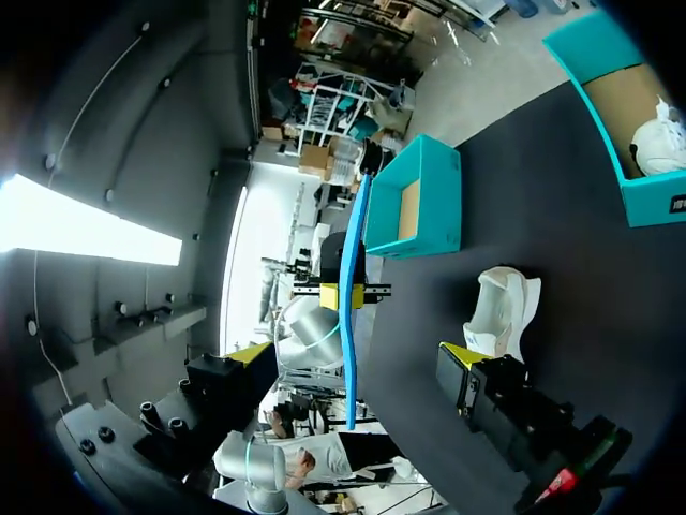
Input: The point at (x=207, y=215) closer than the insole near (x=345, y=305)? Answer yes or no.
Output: No
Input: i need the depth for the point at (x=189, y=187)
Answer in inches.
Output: The depth is 124.6 inches.
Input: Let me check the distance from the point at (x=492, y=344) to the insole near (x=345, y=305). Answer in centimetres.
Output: It comes to 23.2 centimetres.
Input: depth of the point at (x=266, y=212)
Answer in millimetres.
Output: About 4611 millimetres from the camera.
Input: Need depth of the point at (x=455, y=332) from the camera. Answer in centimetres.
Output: About 49.8 centimetres.
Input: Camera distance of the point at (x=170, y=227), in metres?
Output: Close to 2.839 metres.
